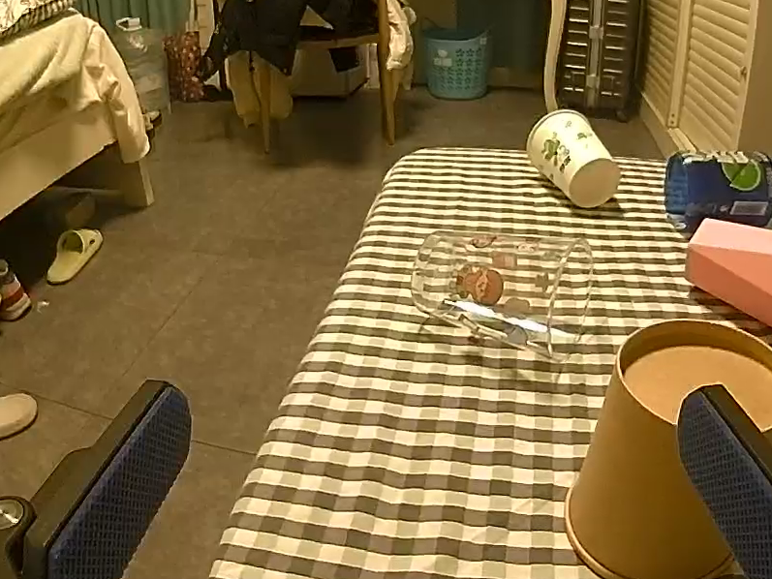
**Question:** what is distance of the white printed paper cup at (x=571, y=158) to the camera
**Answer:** 0.523 m

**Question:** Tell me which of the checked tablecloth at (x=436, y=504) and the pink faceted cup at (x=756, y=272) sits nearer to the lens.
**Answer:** the checked tablecloth

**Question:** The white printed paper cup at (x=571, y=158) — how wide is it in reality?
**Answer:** 0.062 m

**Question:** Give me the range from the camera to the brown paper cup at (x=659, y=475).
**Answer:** 0.185 m

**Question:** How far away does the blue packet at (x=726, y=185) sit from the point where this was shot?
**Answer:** 0.467 m

